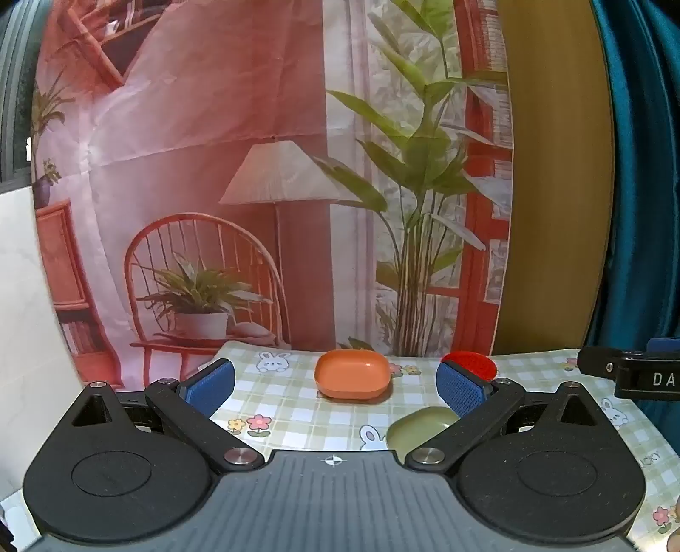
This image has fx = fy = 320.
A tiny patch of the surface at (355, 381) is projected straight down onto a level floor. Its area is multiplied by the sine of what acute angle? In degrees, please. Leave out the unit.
88

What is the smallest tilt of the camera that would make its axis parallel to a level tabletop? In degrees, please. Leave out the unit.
18

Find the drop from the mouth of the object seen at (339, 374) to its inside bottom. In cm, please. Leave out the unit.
2.6

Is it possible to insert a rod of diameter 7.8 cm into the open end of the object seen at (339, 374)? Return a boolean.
True

